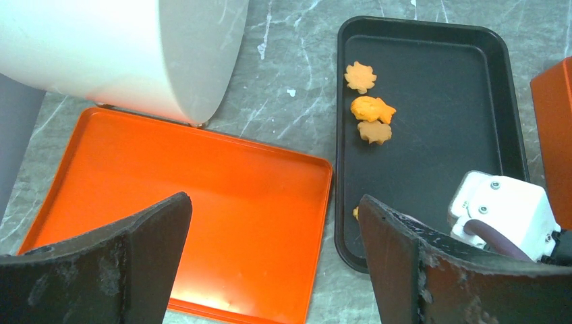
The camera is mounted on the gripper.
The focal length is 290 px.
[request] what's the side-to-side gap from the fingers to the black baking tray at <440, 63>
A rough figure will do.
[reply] It's 0.23 m right.
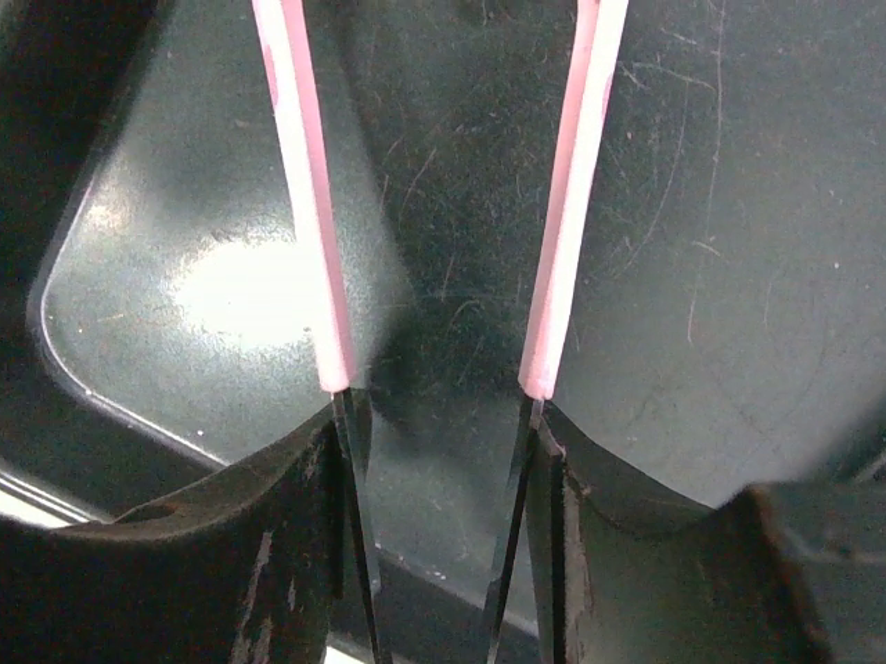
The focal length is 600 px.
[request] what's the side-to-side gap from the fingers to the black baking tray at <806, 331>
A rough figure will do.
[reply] It's 0.09 m right.
